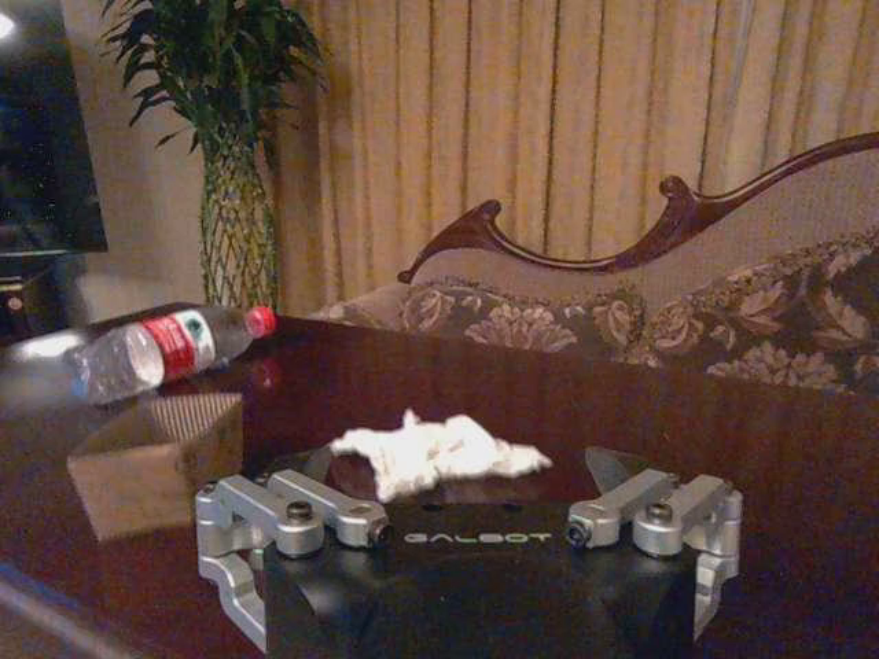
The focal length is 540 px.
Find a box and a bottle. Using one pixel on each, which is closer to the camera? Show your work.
Box: pixel (139, 470), depth ≈ 29.9 cm
Bottle: pixel (142, 356), depth ≈ 49.1 cm
Compare the depths: 29.9 < 49.1
Closer: box
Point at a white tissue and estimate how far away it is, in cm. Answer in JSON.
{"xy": [419, 453], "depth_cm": 35.8}
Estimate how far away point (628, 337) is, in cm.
147.5
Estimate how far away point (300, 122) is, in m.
2.594
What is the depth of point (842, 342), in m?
1.192
